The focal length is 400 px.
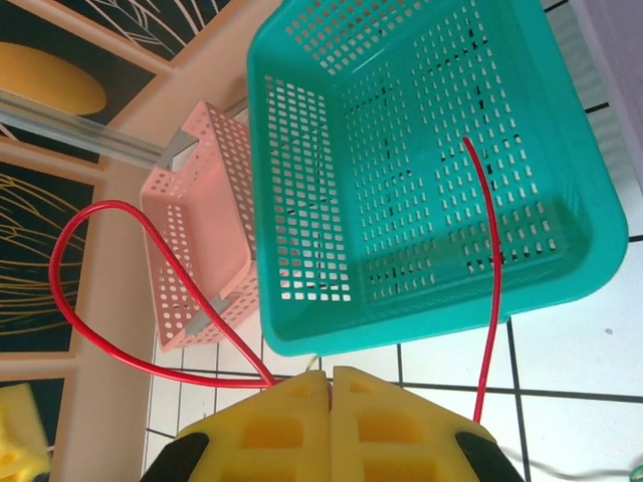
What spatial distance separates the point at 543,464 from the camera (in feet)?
0.889

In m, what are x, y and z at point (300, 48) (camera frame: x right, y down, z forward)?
(-0.022, -0.217, 0.435)

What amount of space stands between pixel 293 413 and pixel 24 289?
754 millimetres

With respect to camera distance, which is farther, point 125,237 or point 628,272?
point 125,237

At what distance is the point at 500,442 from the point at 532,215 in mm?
172

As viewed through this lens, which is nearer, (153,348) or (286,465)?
(286,465)

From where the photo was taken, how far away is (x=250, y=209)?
1.528ft

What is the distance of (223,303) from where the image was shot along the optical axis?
17.28 inches

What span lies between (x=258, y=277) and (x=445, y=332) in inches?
7.06

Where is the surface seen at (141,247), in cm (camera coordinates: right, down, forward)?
(-35.9, 0.5, 78.7)

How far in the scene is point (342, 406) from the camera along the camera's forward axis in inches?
2.82

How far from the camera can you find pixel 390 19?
40.8cm

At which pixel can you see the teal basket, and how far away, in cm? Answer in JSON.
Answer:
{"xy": [422, 291], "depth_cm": 35.5}

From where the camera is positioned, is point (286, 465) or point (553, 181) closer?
point (286, 465)

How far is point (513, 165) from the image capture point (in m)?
0.317

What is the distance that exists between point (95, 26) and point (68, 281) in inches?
16.61

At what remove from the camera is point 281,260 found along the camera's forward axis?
385 millimetres

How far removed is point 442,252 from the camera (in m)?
0.348
